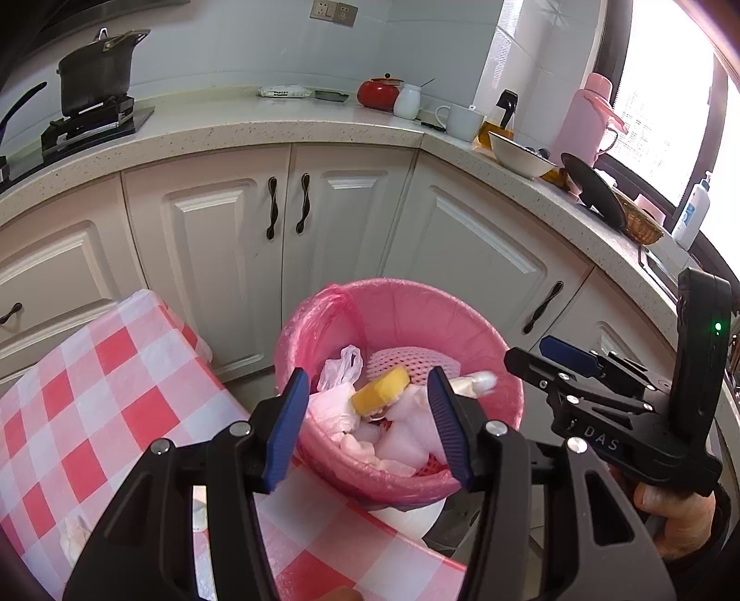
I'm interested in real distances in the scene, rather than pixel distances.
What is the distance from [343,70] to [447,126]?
0.556 meters

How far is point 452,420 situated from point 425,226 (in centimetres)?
60.8

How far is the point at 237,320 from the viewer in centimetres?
63.3

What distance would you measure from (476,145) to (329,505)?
2.514 feet

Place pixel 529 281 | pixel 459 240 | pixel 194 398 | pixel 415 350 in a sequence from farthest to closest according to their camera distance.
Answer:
pixel 459 240, pixel 529 281, pixel 415 350, pixel 194 398

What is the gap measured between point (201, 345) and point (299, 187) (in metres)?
0.365

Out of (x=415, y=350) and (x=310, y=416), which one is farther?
(x=415, y=350)

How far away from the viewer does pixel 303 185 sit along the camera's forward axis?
1.613ft

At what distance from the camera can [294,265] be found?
0.629m

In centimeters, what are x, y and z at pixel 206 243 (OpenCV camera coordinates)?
(-29.7, -11.0, 45.3)

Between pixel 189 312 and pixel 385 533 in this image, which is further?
pixel 189 312

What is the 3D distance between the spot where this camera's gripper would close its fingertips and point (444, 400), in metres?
0.042

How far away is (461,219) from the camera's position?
1.822ft

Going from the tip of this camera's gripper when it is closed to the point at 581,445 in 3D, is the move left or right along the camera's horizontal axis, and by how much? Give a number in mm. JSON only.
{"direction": "right", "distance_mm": 66}

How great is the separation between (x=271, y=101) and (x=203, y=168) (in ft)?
1.335

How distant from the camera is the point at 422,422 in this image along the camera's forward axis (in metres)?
0.293

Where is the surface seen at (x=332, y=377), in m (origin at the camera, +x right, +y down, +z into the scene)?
(-0.044, 0.090, 0.343)

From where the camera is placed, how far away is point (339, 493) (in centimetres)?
21.6

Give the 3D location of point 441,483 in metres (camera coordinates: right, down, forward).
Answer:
(0.053, 0.130, 0.173)

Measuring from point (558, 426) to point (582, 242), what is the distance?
359mm

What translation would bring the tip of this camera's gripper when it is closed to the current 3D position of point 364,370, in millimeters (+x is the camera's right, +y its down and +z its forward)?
(-5, 54, 246)

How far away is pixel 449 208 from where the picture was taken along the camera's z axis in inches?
22.53

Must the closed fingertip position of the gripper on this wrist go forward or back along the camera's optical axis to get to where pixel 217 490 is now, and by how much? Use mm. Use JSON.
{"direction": "back", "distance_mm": 79}

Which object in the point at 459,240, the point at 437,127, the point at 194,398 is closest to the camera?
the point at 194,398

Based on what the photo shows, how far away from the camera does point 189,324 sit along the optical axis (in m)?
0.546

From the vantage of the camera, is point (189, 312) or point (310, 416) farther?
point (189, 312)

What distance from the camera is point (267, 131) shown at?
35.6 centimetres
